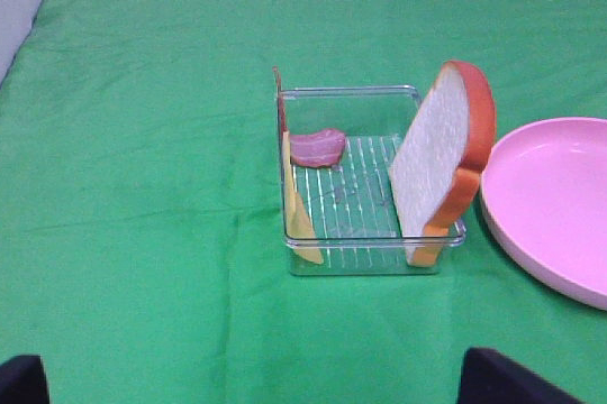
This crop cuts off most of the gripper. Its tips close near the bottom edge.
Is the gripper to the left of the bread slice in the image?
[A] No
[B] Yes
B
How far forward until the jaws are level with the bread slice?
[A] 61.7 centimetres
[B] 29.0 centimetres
B
